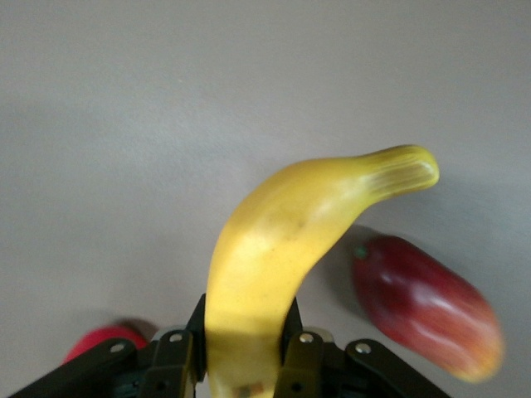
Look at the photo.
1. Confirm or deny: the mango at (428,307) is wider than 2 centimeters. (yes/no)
Yes.
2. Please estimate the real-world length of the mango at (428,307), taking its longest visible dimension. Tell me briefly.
Taking its longest dimension, the mango at (428,307) measures about 11.6 centimeters.
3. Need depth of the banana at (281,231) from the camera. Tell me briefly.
The estimated depth of the banana at (281,231) from the camera is 11.9 centimeters.
